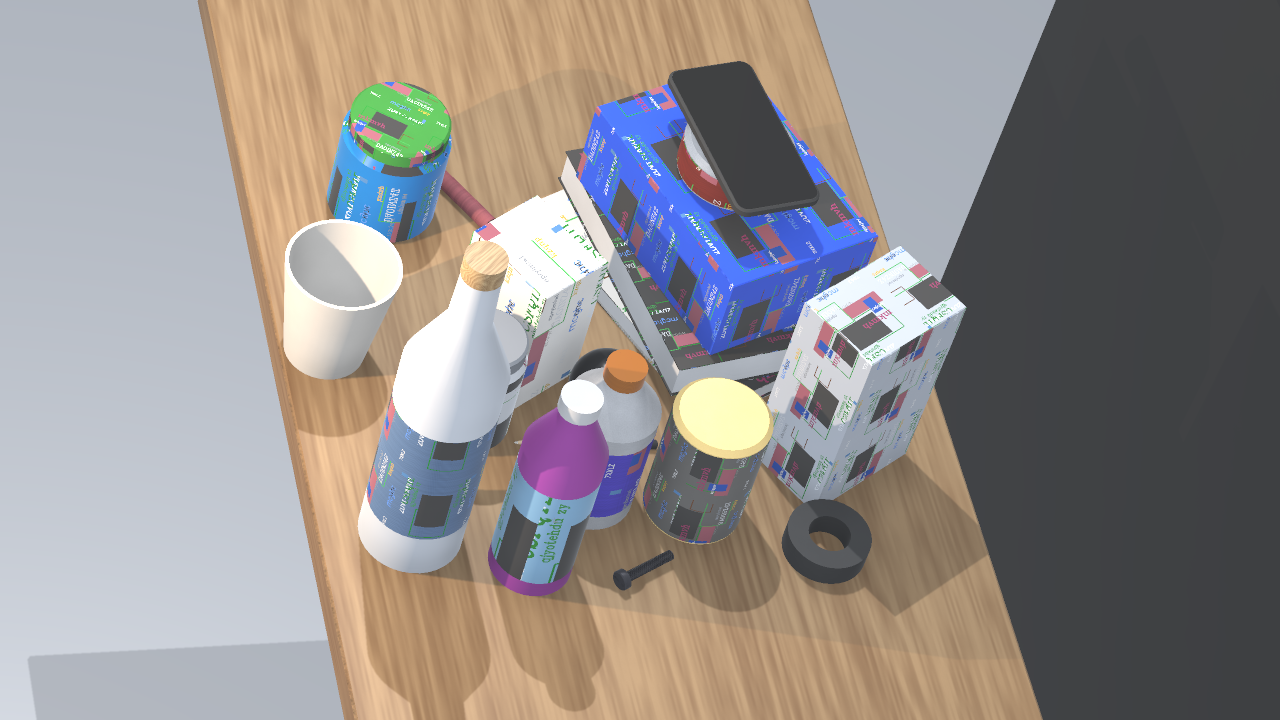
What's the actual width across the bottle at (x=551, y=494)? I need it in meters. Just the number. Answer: 0.06
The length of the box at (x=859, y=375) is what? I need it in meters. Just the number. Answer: 0.20
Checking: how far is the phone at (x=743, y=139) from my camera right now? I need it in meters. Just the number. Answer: 3.05
